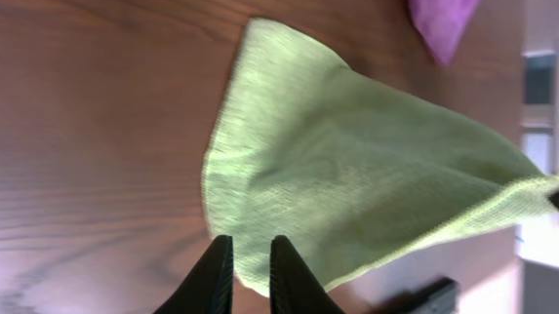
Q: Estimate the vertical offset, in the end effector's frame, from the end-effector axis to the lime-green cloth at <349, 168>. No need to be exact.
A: Move the gripper 8 cm down.
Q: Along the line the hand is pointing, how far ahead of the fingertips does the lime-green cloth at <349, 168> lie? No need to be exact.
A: Approx. 19 cm.
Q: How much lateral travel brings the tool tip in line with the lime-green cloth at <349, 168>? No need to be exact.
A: Something like 10 cm right.
